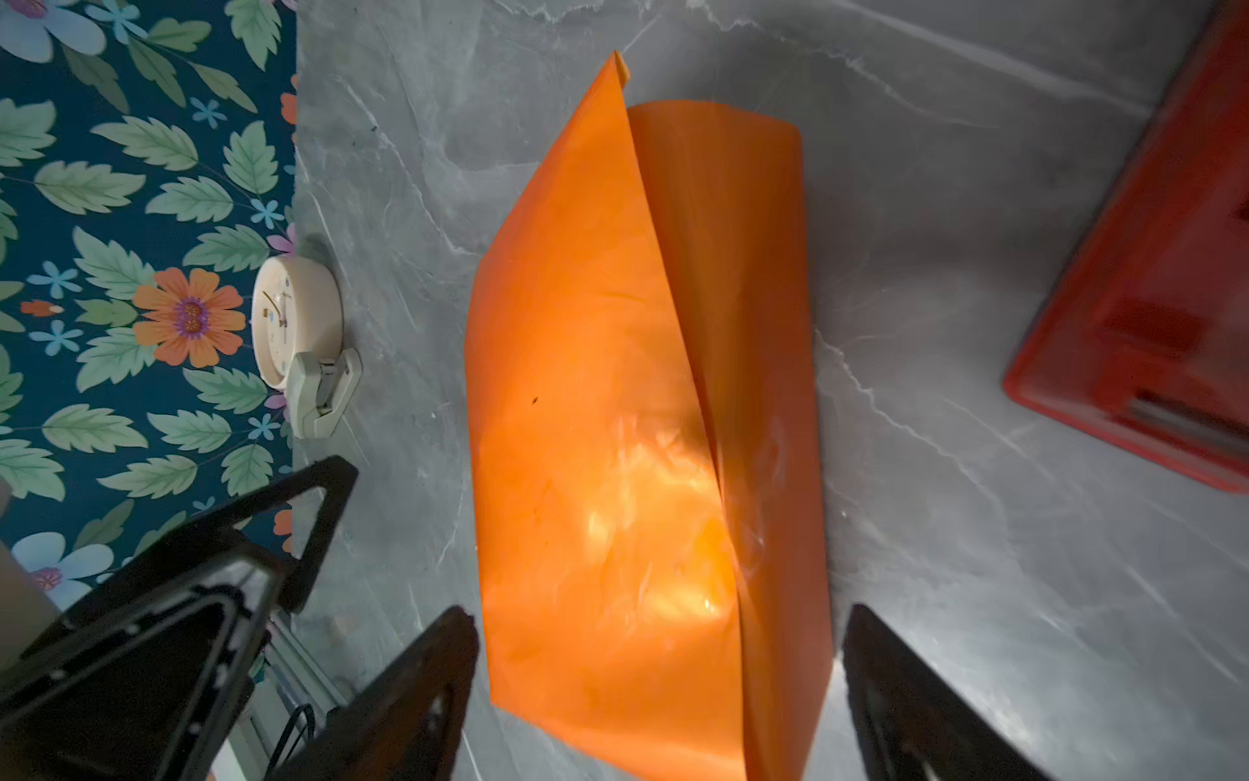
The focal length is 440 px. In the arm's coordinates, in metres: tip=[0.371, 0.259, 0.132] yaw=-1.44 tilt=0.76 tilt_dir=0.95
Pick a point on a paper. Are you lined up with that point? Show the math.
Paper: pixel (608, 406)
Going straight down, the gripper lands at: (717, 575)
Gap right in the picture ≈ -0.034 m
Gap up in the picture ≈ 0.044 m
Picture right, in the arm's axes = (cos(yaw), sin(yaw)) = (cos(-1.44), sin(-1.44)) = (0.130, -0.991)
Picture up, in the arm's axes = (-sin(yaw), cos(yaw)) = (0.991, 0.130)
Move = gap right · picture right + gap up · picture up = -0.034 · (0.130, -0.991) + 0.044 · (0.991, 0.130) = (0.039, 0.039) m
Goal = tip + move = (0.371, 0.259) + (0.039, 0.039) = (0.410, 0.298) m
Distance to move = √(0.039² + 0.039²) = 0.055 m
Lined up (within 0.02 m)? 0.055 ≥ 0.02, so no
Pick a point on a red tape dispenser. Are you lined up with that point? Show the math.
Red tape dispenser: pixel (1149, 304)
Going straight down, the gripper lands at: (717, 575)
Gap right in the picture ≈ 0.091 m
Gap up in the picture ≈ 0.067 m
Picture right, in the arm's axes = (cos(yaw), sin(yaw)) = (cos(-1.44), sin(-1.44)) = (0.130, -0.991)
Picture up, in the arm's axes = (-sin(yaw), cos(yaw)) = (0.991, 0.130)
Move = gap right · picture right + gap up · picture up = 0.091 · (0.130, -0.991) + 0.067 · (0.991, 0.130) = (0.078, -0.081) m
Goal = tip + move = (0.371, 0.259) + (0.078, -0.081) = (0.449, 0.178) m
Distance to move = √(0.078² + (-0.081)²) = 0.112 m
Lined up (within 0.02 m)? 0.112 ≥ 0.02, so no
